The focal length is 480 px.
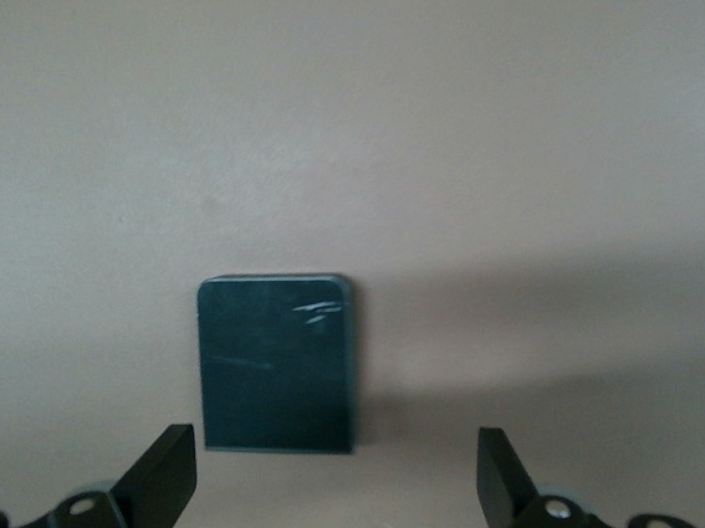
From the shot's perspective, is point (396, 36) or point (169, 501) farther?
point (396, 36)

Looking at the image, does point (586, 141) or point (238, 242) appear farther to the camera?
point (238, 242)

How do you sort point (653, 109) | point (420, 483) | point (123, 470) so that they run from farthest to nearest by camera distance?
1. point (123, 470)
2. point (420, 483)
3. point (653, 109)

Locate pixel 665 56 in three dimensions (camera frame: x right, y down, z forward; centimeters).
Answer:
(13.7, -9.1, 20.3)

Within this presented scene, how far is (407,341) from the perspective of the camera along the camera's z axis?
22.8 centimetres

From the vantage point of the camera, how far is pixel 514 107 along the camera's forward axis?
214mm

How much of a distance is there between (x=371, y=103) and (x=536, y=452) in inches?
7.15

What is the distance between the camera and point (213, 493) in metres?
0.247

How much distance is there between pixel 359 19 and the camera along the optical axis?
0.221m

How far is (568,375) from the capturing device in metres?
0.218

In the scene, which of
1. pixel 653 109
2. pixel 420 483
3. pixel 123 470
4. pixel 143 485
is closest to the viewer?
pixel 143 485

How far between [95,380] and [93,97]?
0.470 feet

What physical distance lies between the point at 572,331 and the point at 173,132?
0.212m

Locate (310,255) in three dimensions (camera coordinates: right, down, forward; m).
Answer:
(-0.020, -0.004, 0.232)

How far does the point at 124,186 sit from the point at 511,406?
21.6cm

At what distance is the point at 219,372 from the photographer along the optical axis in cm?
23.0

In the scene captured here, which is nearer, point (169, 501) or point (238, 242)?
point (169, 501)

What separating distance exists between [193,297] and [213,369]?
3.7 centimetres

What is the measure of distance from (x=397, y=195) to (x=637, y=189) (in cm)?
10.8

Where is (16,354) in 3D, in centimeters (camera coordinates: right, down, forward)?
(-17.6, 4.8, 25.7)

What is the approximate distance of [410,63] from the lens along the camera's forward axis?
219mm

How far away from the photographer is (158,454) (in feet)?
0.430

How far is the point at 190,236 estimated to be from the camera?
23.9cm
